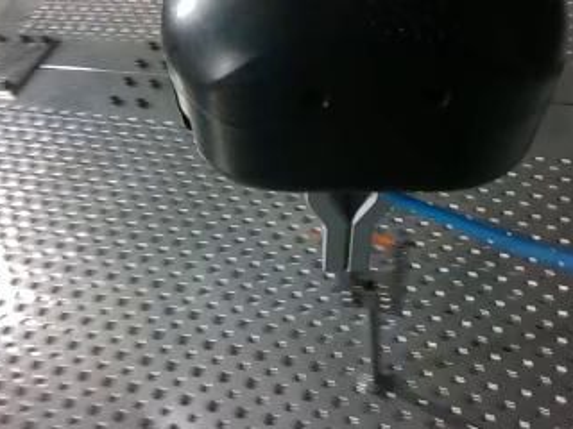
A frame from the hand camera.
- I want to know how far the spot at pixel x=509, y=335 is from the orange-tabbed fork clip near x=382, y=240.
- 11.3 cm
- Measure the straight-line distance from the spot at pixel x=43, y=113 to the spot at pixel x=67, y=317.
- 25.6 cm
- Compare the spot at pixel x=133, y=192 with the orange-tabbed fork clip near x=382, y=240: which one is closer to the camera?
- the orange-tabbed fork clip near x=382, y=240
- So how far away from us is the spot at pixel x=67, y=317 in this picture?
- 42.3 cm
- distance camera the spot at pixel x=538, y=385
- 33.6 cm
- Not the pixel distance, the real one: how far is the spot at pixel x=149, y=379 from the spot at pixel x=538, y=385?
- 25.7 cm
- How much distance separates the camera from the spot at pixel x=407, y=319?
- 37.3 cm
